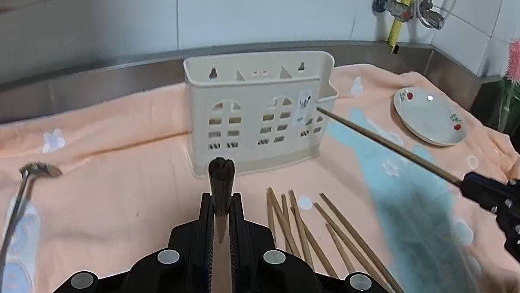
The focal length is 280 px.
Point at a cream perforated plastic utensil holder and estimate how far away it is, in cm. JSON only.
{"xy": [253, 113], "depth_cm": 30.9}
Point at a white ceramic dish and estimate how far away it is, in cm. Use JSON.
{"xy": [429, 115], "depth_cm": 48.5}
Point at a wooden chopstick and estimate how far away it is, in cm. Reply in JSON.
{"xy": [293, 201], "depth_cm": 33.4}
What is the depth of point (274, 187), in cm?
35.7
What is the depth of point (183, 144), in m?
0.407
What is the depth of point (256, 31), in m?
0.418
